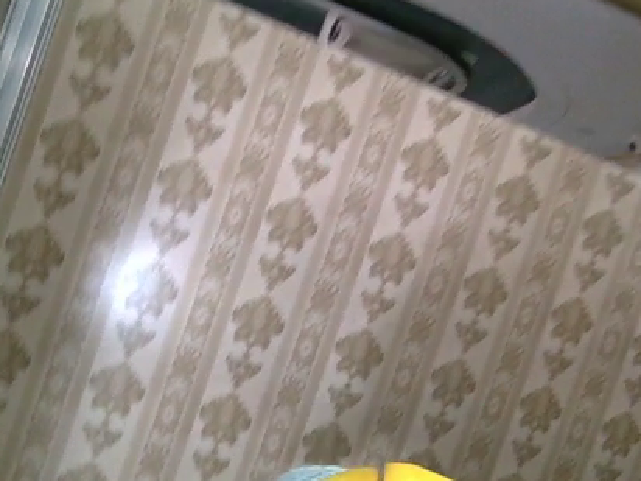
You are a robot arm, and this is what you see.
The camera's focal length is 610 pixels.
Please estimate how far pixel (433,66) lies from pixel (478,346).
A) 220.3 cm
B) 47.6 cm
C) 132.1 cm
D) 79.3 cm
A) 220.3 cm
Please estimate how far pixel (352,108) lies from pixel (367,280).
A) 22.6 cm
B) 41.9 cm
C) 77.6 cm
A) 22.6 cm
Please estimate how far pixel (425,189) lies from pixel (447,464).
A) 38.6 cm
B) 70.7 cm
A) 38.6 cm
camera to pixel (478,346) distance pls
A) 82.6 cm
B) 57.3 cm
A) 82.6 cm
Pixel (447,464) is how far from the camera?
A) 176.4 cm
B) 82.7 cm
B) 82.7 cm
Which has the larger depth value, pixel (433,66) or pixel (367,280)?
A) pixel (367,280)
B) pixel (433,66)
B) pixel (433,66)
